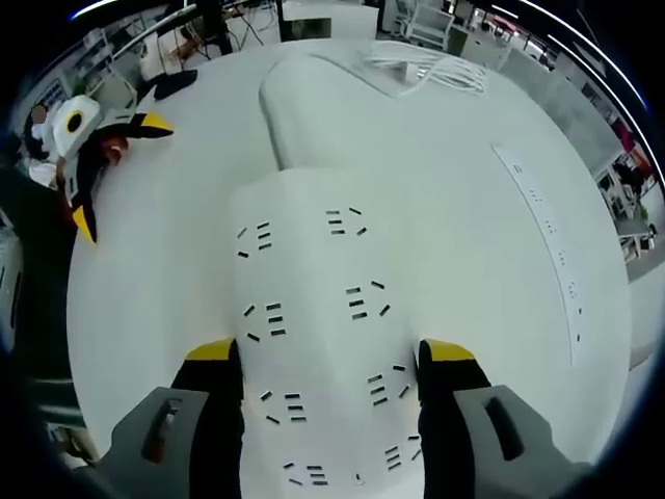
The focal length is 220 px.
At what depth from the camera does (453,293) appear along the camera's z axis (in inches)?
5.25

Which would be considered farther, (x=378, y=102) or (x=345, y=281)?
(x=378, y=102)

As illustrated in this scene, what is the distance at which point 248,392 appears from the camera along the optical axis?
0.088 meters

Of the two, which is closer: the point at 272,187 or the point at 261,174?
the point at 272,187

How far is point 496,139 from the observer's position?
8.34 inches

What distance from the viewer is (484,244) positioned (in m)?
0.149

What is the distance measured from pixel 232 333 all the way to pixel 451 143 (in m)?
0.266

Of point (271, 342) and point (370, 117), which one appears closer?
point (271, 342)

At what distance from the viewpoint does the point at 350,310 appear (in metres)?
0.102

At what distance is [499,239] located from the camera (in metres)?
0.151

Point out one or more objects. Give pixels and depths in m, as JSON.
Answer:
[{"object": "white power strip", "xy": [316, 312], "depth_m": 0.100}, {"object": "white desk", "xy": [457, 208], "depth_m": 0.161}]

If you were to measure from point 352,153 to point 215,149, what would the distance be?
0.136 m

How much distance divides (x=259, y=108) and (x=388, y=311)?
24.8 centimetres

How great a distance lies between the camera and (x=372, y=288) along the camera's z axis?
0.354ft

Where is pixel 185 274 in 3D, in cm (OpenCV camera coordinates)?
(-10.7, 1.9, 13.3)

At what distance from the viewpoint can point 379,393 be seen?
86mm

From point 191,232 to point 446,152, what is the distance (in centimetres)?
24.6

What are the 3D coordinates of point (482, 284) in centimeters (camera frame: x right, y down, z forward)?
(11.4, 2.7, 13.6)
